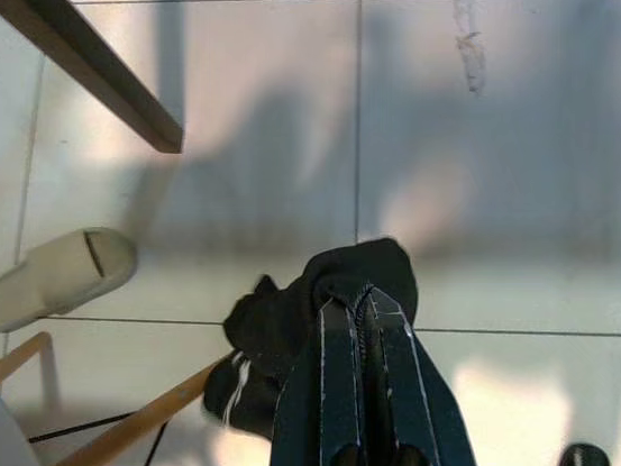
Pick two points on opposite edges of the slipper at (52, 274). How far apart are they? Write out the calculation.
Real span ≈ 10.2 cm
Endpoints: (39, 247), (69, 310)
Span in the image = √((69 − 39)² + (310 − 247)²) = 70 px
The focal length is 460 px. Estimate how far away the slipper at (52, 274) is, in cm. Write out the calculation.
Distance from the camera = focal length × real span / span in the image = 460 × 10.2 / 70 = 67.0 cm
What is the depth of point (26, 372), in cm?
69.2
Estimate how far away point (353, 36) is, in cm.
76.6
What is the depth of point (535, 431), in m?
0.657
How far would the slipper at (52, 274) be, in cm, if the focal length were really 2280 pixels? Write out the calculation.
Distance from the camera = focal length × real span / span in the image = 2280 × 10.2 / 70 = 332.2 cm
